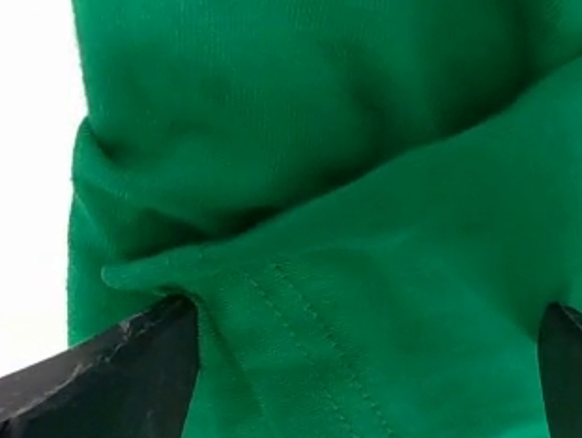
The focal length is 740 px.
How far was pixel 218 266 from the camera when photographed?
0.134 metres

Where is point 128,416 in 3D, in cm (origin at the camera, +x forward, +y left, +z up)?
(11.6, 2.5, -3.0)

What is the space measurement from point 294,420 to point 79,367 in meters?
0.057

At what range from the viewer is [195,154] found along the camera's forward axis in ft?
0.412

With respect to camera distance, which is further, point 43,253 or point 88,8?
point 43,253

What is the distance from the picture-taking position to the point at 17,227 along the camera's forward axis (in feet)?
0.458

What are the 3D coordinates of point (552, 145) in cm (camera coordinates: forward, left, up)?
(12.8, -4.7, 1.3)

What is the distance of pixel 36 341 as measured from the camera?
0.503ft

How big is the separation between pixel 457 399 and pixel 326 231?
0.047m

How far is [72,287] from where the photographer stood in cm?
14.2

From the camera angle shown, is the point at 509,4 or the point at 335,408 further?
the point at 335,408

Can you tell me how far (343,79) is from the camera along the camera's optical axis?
123mm

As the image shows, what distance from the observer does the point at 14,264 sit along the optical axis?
144mm

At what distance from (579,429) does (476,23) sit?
6.9 centimetres

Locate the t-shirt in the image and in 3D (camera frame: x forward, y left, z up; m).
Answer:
(547, 55), at (0.124, -0.045, 0.029)

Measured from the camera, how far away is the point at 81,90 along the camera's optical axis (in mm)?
128
